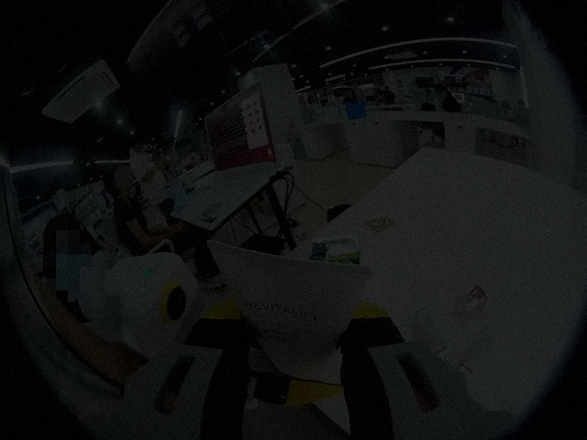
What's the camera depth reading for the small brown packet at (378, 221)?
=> 0.486 m
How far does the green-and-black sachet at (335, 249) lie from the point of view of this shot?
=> 0.445 m
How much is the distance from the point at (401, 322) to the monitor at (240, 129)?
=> 0.605 m
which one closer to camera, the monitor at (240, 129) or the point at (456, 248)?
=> the point at (456, 248)
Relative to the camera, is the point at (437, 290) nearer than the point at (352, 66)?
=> yes
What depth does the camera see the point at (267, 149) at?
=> 0.484 m
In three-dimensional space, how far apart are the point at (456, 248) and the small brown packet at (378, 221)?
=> 0.228 m
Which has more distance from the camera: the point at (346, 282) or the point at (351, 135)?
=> the point at (351, 135)
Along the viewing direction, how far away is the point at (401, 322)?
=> 0.244 m
